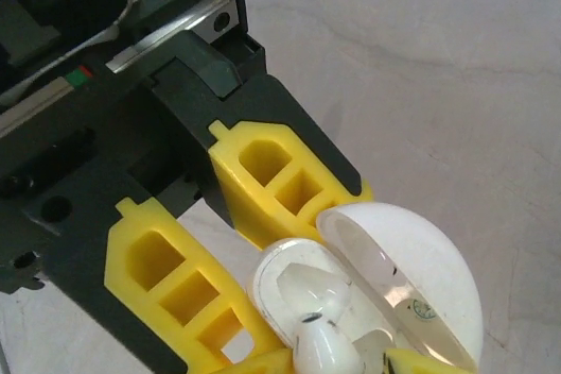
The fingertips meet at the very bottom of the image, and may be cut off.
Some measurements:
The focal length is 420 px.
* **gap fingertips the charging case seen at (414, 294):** 1.0 inches
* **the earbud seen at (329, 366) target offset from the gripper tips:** Left by 0.1 inches; up by 0.4 inches; back by 0.3 inches
